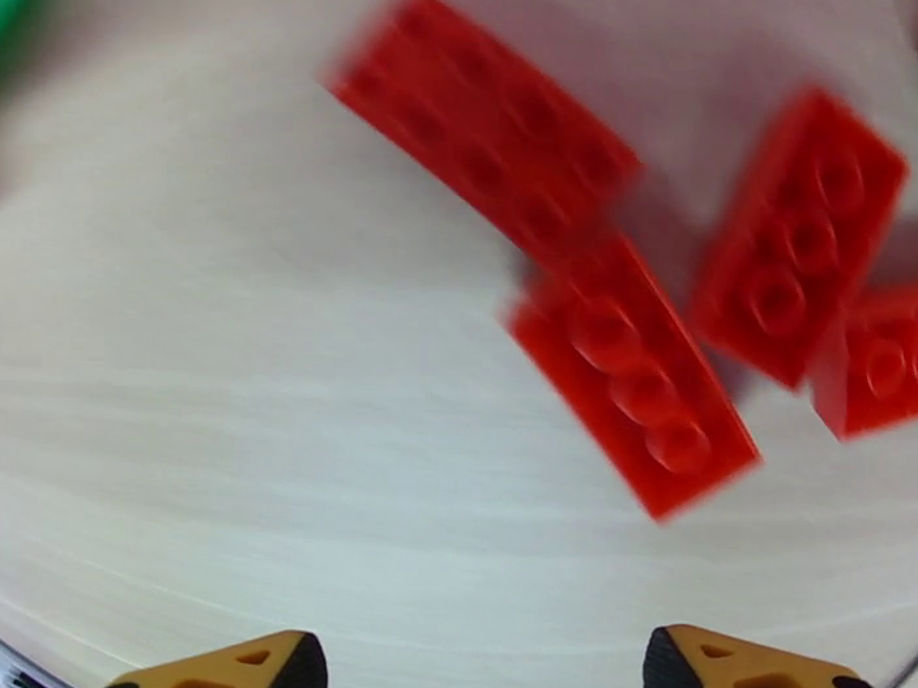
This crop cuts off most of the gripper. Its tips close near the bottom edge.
I need to center on the studs-up red lego at (812, 206). Shift left or right?

right

What is the forward (approach-axis) distance from the jaw tips to the studs-up red lego at (812, 206)? (in cm) Roughly is fine.

4

